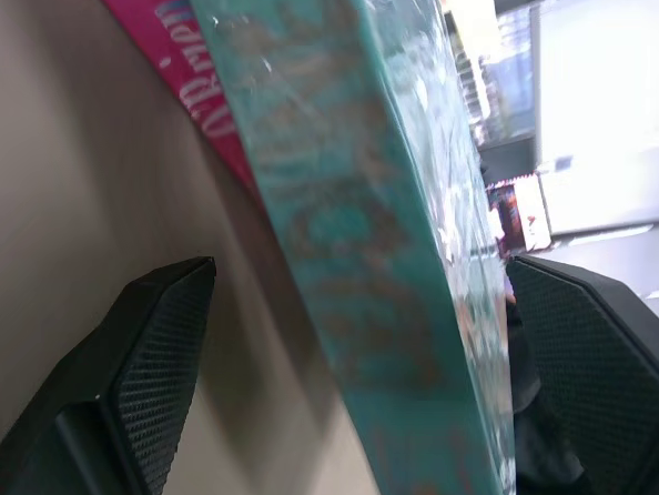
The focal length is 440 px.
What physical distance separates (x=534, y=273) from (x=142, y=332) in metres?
0.07

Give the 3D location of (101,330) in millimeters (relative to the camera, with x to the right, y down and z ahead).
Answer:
(-38, 14, 72)

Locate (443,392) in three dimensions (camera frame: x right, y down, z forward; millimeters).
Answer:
(22, 28, 86)

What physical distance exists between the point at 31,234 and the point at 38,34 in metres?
0.04

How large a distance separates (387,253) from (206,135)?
67 mm

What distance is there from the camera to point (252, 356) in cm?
11.9

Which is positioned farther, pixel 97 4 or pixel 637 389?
pixel 97 4

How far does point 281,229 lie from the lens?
8.5cm

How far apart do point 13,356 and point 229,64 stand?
0.06m

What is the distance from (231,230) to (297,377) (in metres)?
0.05

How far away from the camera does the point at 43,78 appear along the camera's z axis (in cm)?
7.7

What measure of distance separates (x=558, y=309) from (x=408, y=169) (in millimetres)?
38

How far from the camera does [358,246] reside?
0.08 m

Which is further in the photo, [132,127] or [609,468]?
[132,127]

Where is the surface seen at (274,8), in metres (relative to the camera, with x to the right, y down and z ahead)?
(-0.009, -0.040, 0.071)

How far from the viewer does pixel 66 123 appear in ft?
0.26

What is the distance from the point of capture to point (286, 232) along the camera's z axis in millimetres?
85

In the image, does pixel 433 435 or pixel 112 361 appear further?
pixel 433 435

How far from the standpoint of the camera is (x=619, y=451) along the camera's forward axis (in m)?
0.07

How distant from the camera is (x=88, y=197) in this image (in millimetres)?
81

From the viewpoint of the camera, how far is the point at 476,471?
0.09 m
